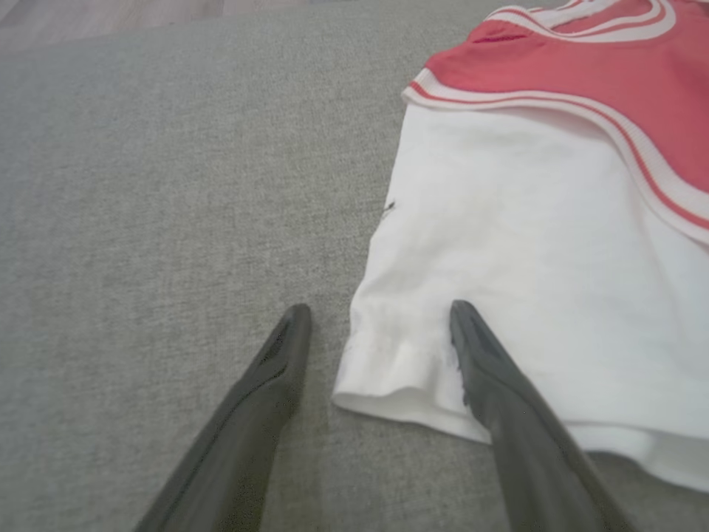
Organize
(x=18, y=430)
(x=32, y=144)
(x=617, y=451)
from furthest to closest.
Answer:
(x=32, y=144)
(x=18, y=430)
(x=617, y=451)

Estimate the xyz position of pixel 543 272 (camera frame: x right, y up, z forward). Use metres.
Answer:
(0.052, -0.002, 0.096)

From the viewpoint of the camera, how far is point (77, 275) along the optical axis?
115 mm

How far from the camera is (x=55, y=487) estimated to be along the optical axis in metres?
0.08

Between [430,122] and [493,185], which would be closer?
[493,185]

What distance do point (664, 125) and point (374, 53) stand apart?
12.9cm

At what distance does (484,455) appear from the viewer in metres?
0.08

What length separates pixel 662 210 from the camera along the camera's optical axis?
100 millimetres

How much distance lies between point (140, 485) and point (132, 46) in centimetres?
23.5

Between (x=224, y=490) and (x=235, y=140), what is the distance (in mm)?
126

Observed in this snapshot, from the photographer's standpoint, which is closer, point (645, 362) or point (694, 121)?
point (645, 362)

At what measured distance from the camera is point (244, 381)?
7.7 centimetres

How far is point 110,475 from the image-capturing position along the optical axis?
0.273ft

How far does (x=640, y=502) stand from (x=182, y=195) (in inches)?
6.14

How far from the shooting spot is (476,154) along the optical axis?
0.12 meters

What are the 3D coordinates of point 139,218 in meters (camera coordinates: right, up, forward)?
(-0.072, 0.016, 0.126)

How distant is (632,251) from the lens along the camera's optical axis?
0.09 m

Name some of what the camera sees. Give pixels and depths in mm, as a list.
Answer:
- sleeve (534, 281): 95 mm
